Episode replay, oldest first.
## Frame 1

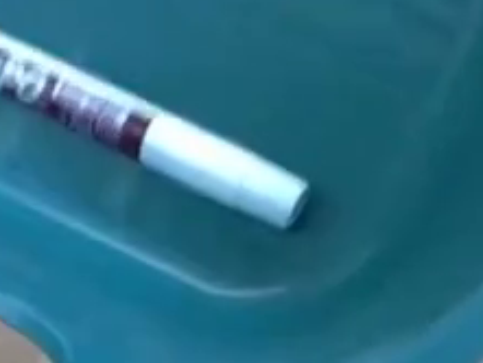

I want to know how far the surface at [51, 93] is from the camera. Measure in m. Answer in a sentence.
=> In this image, the depth of the surface at [51, 93] is roughly 0.128 meters.
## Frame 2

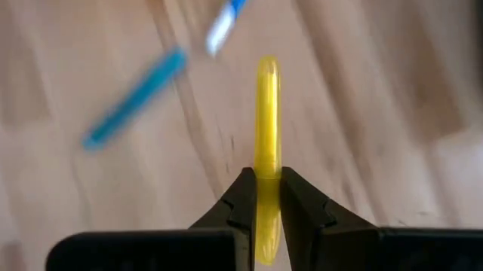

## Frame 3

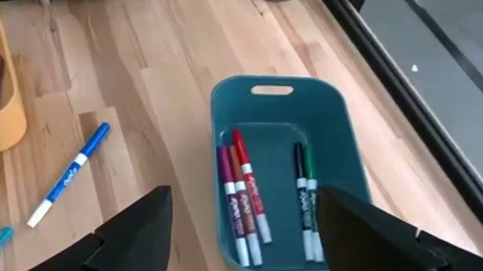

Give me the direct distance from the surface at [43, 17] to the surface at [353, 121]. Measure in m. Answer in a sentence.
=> distance from the surface at [43, 17] to the surface at [353, 121] is roughly 0.451 meters
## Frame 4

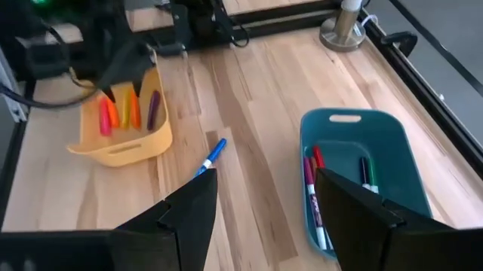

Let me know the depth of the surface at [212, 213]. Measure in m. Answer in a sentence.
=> The estimated depth of the surface at [212, 213] from the camera is 0.094 meters.
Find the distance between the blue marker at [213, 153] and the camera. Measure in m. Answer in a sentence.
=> The blue marker at [213, 153] has a depth from the camera of 0.402 meters.
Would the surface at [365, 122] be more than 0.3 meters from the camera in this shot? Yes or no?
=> Yes.
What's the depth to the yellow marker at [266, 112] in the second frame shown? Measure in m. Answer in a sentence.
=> The estimated depth of the yellow marker at [266, 112] in the second frame shown from the camera is 0.096 meters.
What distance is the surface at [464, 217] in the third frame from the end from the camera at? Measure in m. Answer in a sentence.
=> The z-distance from the camera to the surface at [464, 217] in the third frame from the end is 0.164 meters.
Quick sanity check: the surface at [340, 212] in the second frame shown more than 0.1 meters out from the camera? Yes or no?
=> No.
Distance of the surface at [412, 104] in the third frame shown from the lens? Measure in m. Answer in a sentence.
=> The range from the camera to the surface at [412, 104] in the third frame shown is 0.504 meters.
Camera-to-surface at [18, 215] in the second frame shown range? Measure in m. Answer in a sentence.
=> From the lens, the surface at [18, 215] in the second frame shown is about 0.153 meters away.
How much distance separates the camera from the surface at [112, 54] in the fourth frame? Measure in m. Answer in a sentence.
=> The camera depth at the surface at [112, 54] in the fourth frame is 0.280 meters.
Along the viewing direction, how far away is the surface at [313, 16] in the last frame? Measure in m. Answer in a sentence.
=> The surface at [313, 16] in the last frame lies at roughly 0.585 meters from the camera.
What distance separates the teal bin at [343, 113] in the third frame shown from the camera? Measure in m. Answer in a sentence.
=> The picture puts the teal bin at [343, 113] in the third frame shown at a depth of 0.394 meters.
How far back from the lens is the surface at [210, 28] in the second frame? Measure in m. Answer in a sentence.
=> The surface at [210, 28] in the second frame sits 0.168 meters from the camera.
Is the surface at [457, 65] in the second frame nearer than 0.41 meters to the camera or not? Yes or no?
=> Yes.
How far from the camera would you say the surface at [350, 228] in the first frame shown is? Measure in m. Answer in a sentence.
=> The depth of the surface at [350, 228] in the first frame shown is 0.121 meters.
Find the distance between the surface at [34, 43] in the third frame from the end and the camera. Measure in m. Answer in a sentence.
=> The range from the camera to the surface at [34, 43] in the third frame from the end is 0.163 meters.
